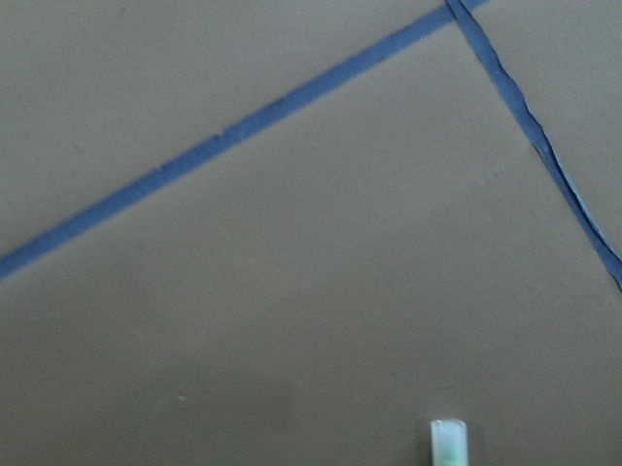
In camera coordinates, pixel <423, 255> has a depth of 22.3 centimeters.
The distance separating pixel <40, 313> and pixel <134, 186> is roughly 7.5 centimeters.
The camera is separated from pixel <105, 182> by 22.0 centimeters.
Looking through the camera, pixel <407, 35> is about 22.7 centimeters away.
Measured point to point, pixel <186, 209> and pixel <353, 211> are 8.2 centimeters apart.
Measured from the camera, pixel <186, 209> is 22.0 centimeters away.
